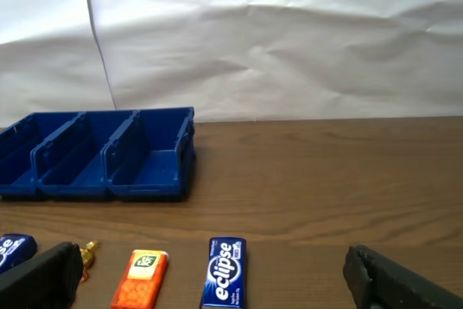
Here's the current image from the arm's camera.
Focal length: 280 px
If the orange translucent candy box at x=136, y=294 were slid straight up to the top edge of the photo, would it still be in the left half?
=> Yes
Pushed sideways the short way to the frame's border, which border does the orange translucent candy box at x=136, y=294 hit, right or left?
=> Left
